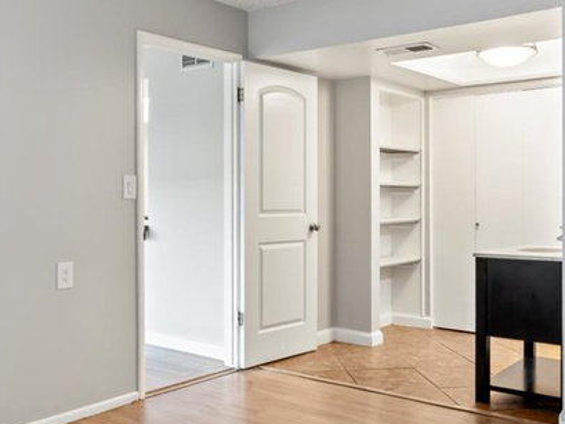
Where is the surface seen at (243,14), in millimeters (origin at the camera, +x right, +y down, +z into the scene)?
(-263, -1356, 4709)

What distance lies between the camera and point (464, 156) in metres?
5.94

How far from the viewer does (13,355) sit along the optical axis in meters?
3.36

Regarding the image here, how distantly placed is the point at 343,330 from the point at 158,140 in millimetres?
2112

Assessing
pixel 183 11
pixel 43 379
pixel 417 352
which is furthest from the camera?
pixel 417 352

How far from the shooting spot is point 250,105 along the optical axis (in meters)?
4.61

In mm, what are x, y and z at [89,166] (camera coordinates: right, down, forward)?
(-1028, -244, 3686)

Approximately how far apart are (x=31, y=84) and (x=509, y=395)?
3142 millimetres

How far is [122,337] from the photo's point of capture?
3.87 m

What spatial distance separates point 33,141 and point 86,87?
433 mm

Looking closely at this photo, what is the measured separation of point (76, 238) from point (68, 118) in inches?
24.7

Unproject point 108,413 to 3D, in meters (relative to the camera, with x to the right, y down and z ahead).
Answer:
(-0.93, 1.08, 3.72)

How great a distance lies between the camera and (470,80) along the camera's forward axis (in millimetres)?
5758

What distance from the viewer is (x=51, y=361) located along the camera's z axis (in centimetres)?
353

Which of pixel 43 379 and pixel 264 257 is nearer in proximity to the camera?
pixel 43 379

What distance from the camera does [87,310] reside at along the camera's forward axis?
12.1ft

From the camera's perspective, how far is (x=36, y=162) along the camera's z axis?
3.45 metres

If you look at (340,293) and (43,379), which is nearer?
(43,379)

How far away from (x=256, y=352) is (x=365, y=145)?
6.05 ft

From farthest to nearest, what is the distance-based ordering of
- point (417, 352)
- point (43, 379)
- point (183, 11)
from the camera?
point (417, 352) > point (183, 11) > point (43, 379)

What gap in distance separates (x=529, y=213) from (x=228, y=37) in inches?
113

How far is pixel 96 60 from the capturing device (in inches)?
146

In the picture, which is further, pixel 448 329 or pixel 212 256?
pixel 448 329
